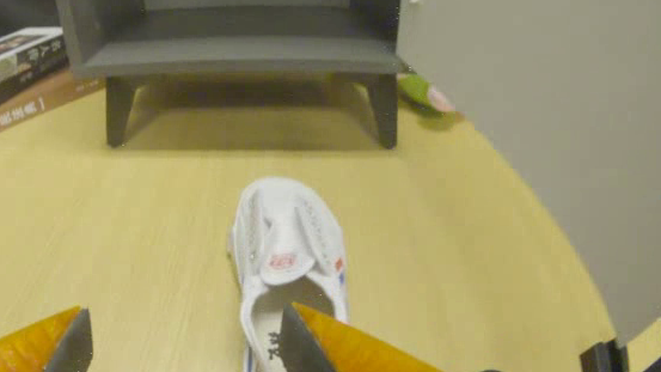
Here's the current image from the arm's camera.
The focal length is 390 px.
Of the surface at (325, 117) and the surface at (401, 324), the camera is closer to the surface at (401, 324).
The surface at (325, 117) and the wooden table seen at (25, 231) sit about 40.9 centimeters from each other.
The distance from the camera to the wooden table seen at (25, 231) is 26.7 centimeters.
Straight-line distance, the surface at (276, 144) to the surface at (401, 324): 28.8 centimeters.
In camera coordinates, the surface at (204, 355) has a depth of 21.9 centimeters.
The surface at (276, 144) is at a depth of 46.0 centimeters.
